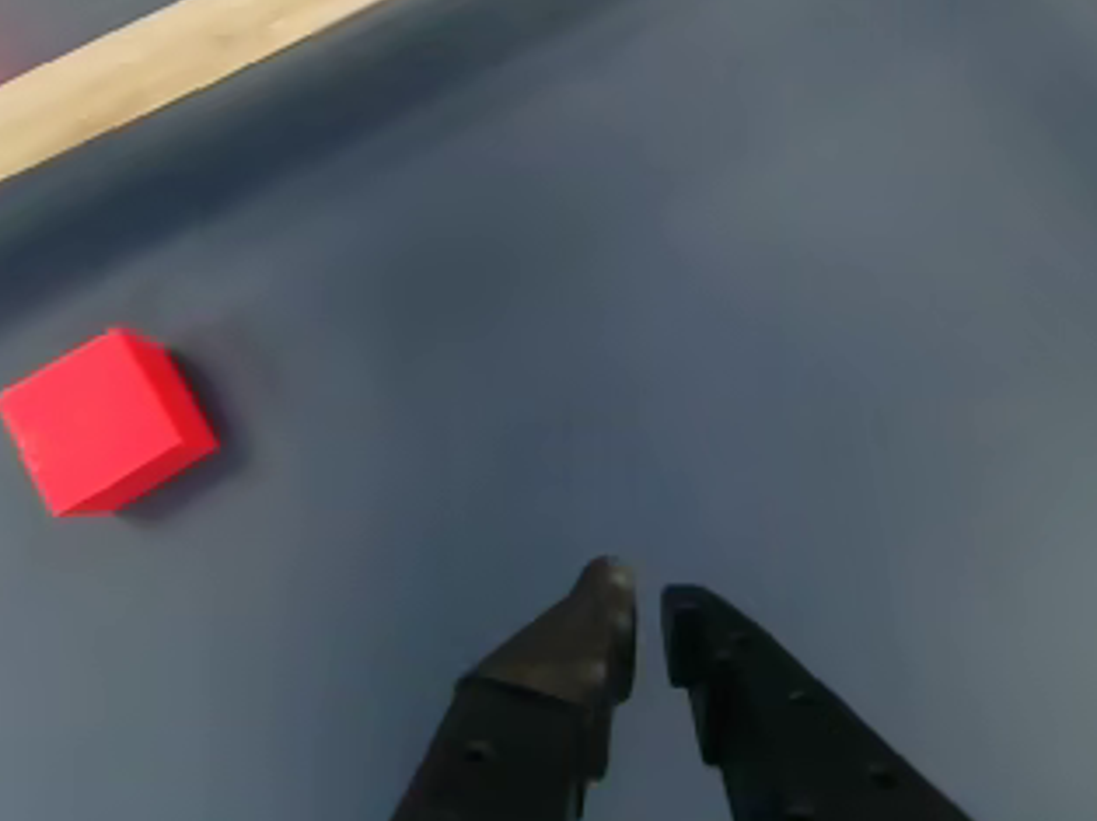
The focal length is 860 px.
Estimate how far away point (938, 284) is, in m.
0.237
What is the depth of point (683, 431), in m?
0.224
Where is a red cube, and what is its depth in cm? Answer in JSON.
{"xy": [103, 420], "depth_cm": 18.6}
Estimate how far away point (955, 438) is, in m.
0.227
